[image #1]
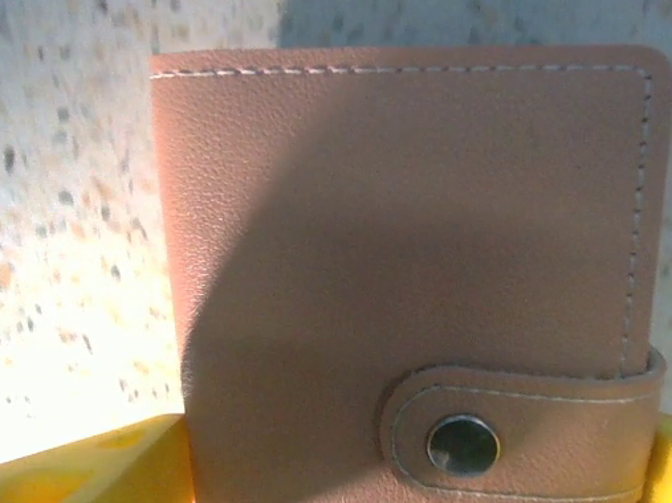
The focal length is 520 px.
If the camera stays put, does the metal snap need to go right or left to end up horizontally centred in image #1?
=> Left
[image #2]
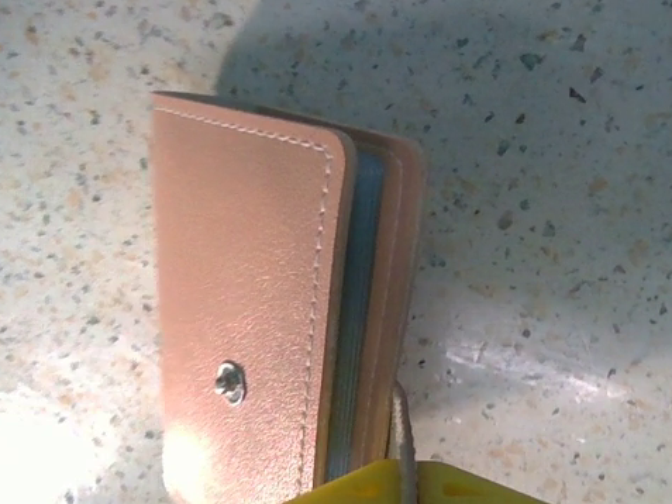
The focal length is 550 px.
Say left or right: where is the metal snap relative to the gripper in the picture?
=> Left
